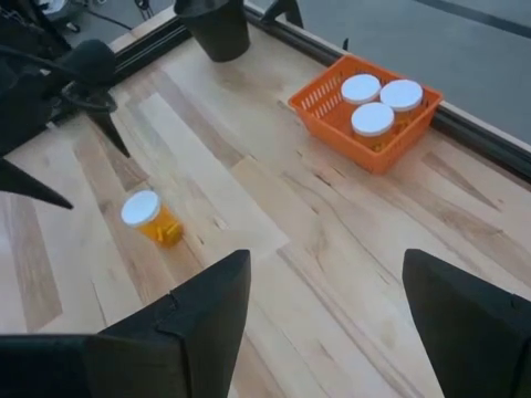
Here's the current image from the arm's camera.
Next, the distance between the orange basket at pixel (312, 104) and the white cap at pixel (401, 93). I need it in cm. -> Just about 12.2 cm.
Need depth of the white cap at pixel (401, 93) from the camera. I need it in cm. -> About 39.5 cm.
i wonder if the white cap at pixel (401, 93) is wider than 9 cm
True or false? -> False.
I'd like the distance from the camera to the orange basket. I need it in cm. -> 47.3 cm.
